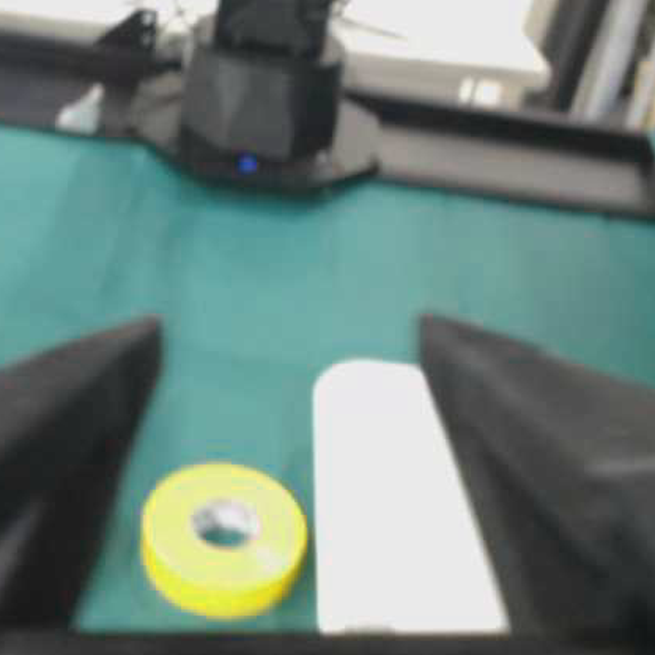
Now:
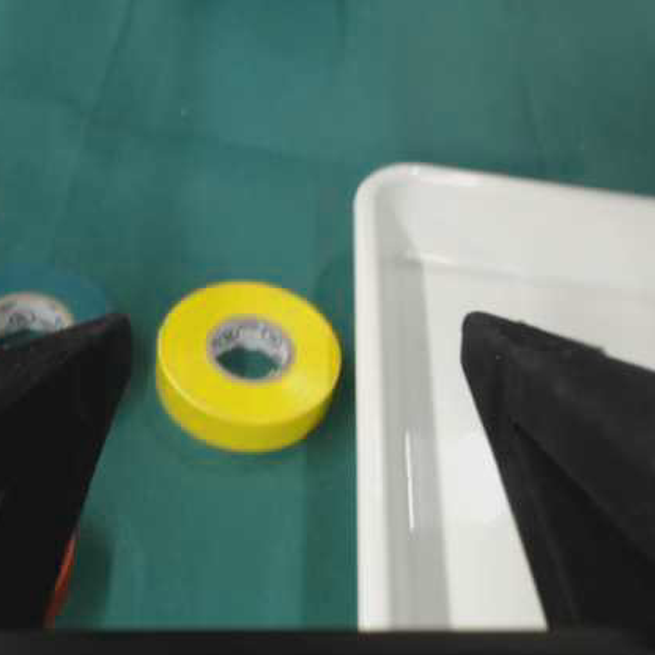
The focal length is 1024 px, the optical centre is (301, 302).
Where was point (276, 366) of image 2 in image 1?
[247, 538]
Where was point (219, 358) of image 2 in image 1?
[198, 531]
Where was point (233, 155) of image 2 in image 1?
[209, 360]
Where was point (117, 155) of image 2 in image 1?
hidden
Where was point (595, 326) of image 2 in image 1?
hidden
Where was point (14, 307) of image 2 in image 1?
hidden
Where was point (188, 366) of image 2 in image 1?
[170, 538]
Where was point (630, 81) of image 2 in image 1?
[557, 293]
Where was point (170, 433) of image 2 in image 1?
[154, 600]
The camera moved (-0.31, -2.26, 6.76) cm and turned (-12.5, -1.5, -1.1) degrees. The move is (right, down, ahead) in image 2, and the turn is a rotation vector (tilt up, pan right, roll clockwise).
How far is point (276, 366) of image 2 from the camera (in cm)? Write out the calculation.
Same point in image 1: (247, 538)
Lens distortion: small
Without the rotation = (247, 538) rotated by (12.5, 1.5, 1.1) degrees = (273, 310)
Disparity in y = 310 − 366 = -56 px
Pixels from centre = 310 − 302 = 8 px
Depth = (focal length × move down − pixels from centre × move ahead) ÷ disparity = (1024 × (-2.26) − 8 × 6.76) ÷ (-56) = (-2314.24 − 54.08) ÷ (-56) = -2368.32 ÷ (-56) = 42.3 cm
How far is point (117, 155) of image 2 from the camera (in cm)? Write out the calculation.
Same point in image 1: hidden, so can't triangulate
Estimated depth ≈ 50.9 cm
